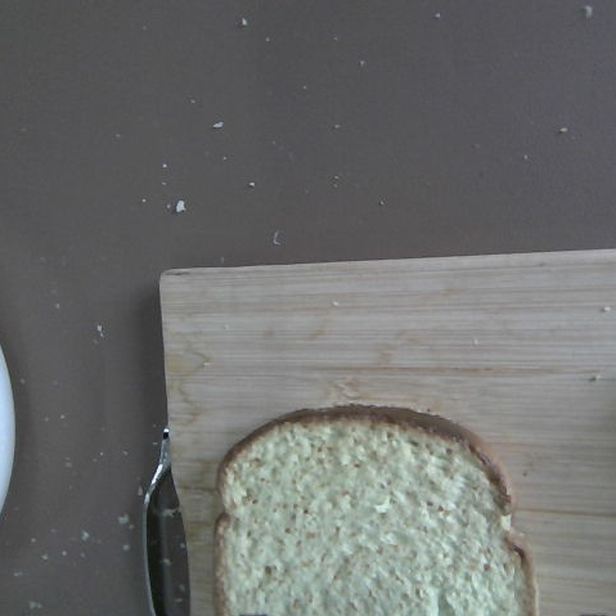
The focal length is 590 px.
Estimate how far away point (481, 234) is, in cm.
21.7
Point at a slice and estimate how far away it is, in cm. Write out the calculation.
Position in the image: (365, 511)
Endpoints: (225, 511), (511, 511)
Size in pixels = 511 - 225 = 286 px
Real size ≈ 9.9 cm
Depth = focal length * real size / size in pixels = 590 * 9.9 / 286 = 20.4 cm
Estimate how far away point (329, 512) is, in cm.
20.2
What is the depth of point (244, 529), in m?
0.210
